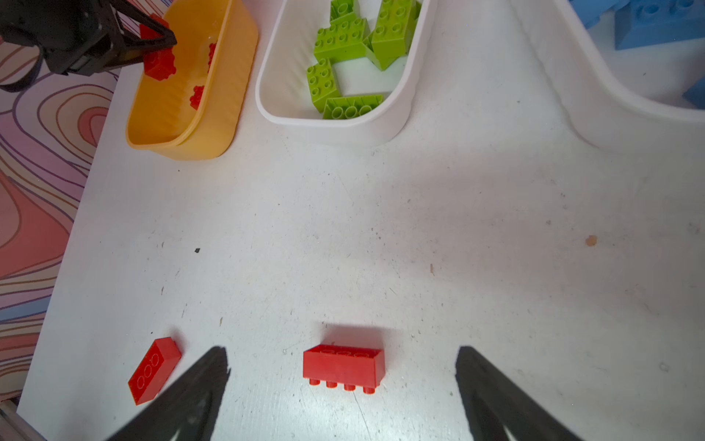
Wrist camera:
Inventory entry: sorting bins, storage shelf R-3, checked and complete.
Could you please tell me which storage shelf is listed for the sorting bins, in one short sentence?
The sorting bins are listed on storage shelf R-3.

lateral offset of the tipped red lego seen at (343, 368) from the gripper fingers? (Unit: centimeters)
right 0.5 cm

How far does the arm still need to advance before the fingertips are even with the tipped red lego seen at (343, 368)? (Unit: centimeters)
6.4 cm

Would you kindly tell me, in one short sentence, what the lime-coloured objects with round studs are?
They are toy building bricks.

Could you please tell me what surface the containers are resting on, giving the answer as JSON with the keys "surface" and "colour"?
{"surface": "tabletop", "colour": "white"}

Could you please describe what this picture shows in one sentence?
A wrist or gripper camera looks down on a pale surface with two red toy bricks lying on it, while containers at the top hold red, green and blue bricks and another gripper holds a red piece over the yellow-orange one.

